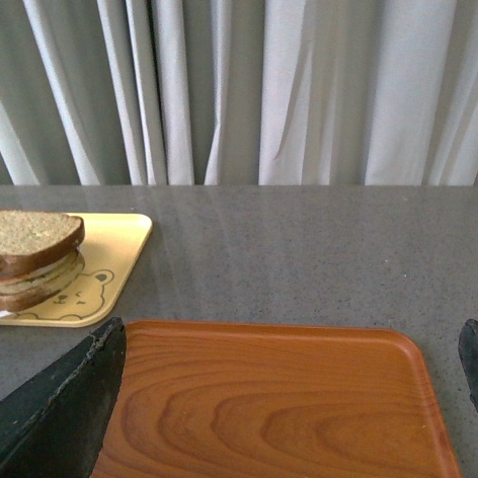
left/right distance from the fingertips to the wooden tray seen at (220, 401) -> left: 42 mm
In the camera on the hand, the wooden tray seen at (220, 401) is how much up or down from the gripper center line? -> down: 226 mm
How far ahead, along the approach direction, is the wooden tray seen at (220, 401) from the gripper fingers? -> 156 mm
